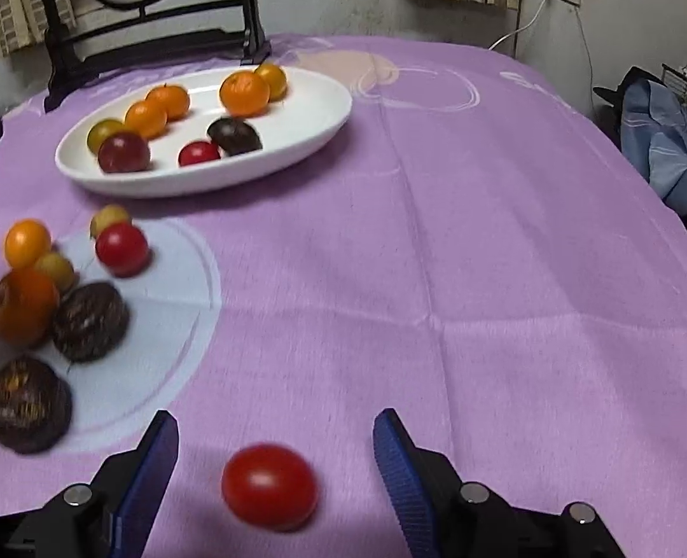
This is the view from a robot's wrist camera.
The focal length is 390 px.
Prompt: What's the camera's distance to the lone red tomato in m? Answer in JSON.
Response: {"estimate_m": 0.102}

